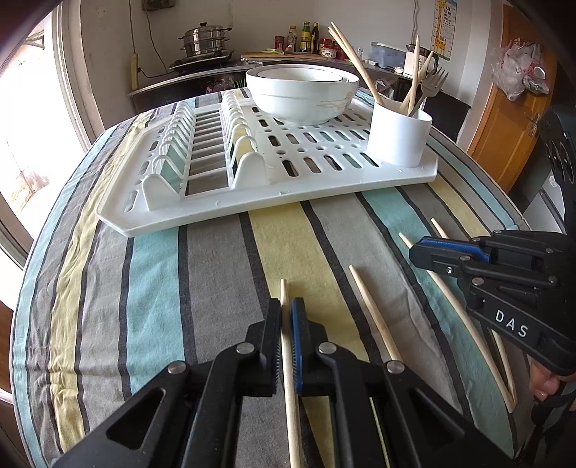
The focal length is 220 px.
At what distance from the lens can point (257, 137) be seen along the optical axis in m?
0.24

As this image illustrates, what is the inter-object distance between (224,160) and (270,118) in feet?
0.43

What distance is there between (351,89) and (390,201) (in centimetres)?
15.2

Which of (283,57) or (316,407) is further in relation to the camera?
(283,57)

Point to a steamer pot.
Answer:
[205, 41]

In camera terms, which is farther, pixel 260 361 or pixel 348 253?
pixel 348 253

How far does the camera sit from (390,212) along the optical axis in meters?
0.18

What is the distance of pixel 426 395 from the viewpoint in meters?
0.05

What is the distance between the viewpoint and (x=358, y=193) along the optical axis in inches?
7.53

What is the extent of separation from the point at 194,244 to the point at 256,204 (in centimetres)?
5.6

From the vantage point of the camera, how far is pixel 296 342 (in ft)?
0.27

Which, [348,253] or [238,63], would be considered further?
[238,63]

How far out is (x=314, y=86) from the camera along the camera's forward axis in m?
0.19

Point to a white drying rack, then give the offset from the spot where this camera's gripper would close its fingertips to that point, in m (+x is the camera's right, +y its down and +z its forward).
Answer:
[324,180], offset (0.035, -0.093, 0.055)

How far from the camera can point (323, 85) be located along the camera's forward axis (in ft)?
0.64

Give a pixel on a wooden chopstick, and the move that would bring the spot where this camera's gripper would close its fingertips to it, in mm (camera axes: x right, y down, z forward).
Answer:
(286,360), offset (1, 26, -21)

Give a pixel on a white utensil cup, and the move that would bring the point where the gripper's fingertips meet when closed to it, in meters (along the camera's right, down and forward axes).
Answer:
(398, 137), offset (0.115, -0.146, 0.052)

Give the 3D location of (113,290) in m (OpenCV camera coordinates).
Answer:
(-0.131, 0.033, 0.130)

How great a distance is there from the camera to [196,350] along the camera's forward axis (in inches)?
4.38

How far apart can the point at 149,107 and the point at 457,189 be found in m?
1.51

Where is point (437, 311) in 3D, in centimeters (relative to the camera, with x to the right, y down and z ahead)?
(10.8, 4.5, 12.5)

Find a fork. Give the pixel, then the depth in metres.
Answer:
[434,85], 0.171 metres
